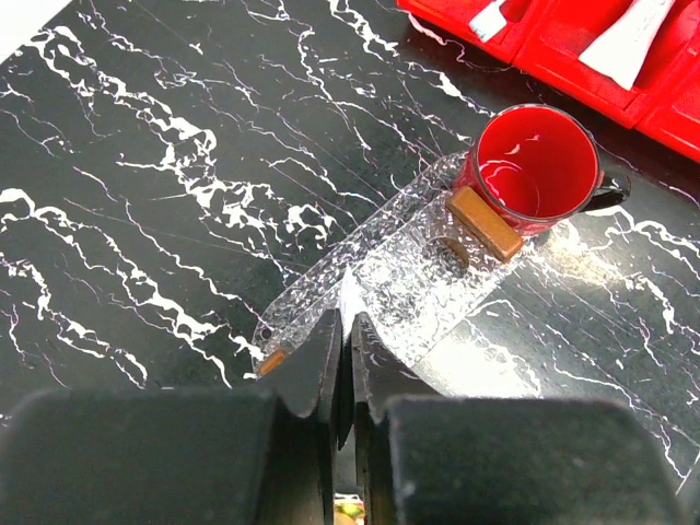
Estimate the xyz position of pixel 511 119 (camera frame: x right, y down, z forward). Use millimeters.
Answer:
(117, -107, 310)

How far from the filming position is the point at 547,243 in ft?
1.235

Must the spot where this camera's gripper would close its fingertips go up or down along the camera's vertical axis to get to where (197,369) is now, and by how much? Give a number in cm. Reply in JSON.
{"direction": "down", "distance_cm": 6.6}

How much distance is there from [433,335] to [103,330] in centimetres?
27.3

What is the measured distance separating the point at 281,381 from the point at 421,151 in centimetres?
34.2

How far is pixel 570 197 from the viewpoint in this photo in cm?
31.4

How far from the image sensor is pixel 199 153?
1.273ft

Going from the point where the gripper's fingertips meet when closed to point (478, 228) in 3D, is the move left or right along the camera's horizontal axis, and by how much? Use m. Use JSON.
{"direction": "right", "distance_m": 0.089}

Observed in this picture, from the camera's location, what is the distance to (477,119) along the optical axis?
39.9 cm

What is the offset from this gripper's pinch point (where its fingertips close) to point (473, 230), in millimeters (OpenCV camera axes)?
(87, -45, 148)

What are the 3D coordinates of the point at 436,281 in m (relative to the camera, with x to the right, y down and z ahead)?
(0.059, 0.011, 0.296)

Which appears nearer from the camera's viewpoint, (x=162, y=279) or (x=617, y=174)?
(x=617, y=174)

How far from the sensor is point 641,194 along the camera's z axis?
38.7cm

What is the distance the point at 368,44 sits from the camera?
413 mm

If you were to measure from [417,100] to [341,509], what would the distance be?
358mm

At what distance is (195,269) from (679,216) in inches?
17.19

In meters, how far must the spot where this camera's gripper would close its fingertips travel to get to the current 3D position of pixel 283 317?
0.218

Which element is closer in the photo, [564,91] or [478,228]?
[478,228]

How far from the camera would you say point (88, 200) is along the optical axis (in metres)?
0.378

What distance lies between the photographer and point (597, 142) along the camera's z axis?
1.300ft

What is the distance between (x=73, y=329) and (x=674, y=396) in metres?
0.507

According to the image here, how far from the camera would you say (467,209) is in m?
0.294

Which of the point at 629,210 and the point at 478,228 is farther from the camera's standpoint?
the point at 629,210

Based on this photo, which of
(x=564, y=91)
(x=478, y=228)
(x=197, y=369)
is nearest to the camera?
(x=478, y=228)

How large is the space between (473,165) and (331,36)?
22.0 centimetres

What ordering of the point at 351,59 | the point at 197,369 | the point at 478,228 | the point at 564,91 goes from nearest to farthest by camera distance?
1. the point at 478,228
2. the point at 197,369
3. the point at 564,91
4. the point at 351,59

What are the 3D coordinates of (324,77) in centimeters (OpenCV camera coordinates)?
(-2.6, -18.1, 40.5)
